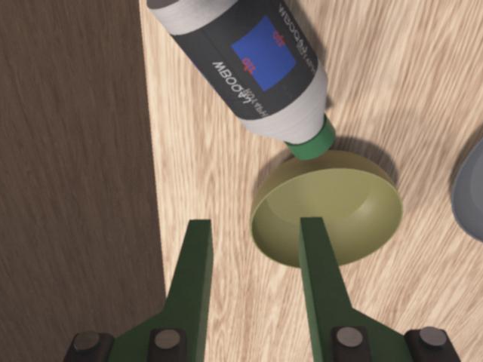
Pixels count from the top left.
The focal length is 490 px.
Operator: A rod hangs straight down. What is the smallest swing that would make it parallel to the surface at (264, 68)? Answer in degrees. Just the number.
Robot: 76
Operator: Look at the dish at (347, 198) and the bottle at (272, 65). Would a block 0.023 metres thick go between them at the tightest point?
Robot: no
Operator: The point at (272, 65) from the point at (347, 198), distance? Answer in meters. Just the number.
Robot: 0.172
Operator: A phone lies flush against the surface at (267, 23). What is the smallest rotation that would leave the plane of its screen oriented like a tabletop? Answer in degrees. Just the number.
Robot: 43
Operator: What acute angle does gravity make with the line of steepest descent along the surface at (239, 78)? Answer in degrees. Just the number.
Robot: 78
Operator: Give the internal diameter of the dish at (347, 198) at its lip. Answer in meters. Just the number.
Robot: 0.106
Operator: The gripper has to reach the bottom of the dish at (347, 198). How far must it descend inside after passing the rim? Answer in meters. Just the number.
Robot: 0.033
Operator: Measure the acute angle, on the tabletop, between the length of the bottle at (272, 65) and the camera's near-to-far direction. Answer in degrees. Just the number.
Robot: 29
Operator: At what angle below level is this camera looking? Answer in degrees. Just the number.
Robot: 46
